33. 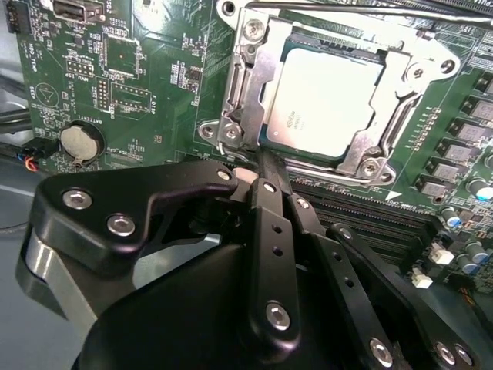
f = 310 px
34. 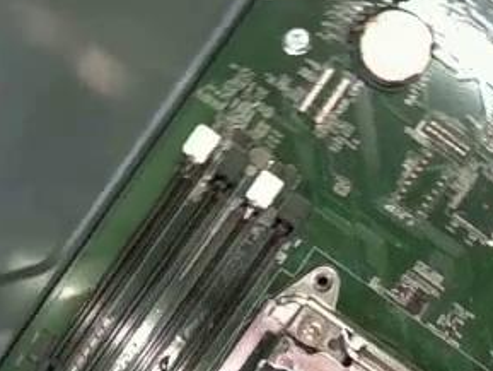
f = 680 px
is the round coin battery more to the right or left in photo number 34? right
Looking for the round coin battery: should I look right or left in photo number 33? left
